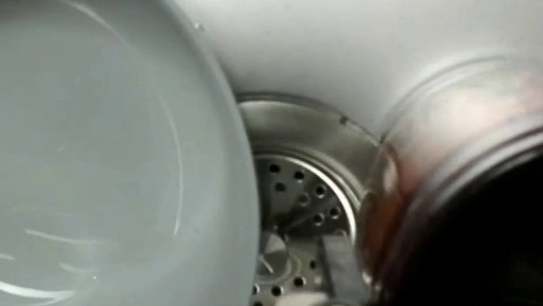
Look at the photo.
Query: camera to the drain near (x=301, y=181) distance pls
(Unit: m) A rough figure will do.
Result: 0.25 m.
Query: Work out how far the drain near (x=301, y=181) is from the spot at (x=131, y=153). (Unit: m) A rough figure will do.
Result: 0.06 m.
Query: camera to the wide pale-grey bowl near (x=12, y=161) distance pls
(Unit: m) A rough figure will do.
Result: 0.25 m.
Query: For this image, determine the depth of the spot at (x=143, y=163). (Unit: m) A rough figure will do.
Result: 0.25 m.
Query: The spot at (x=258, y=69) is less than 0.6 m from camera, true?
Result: Yes.
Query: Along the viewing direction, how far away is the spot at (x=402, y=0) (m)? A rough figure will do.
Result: 0.24 m.
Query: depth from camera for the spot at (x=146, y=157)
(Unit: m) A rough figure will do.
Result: 0.25 m.
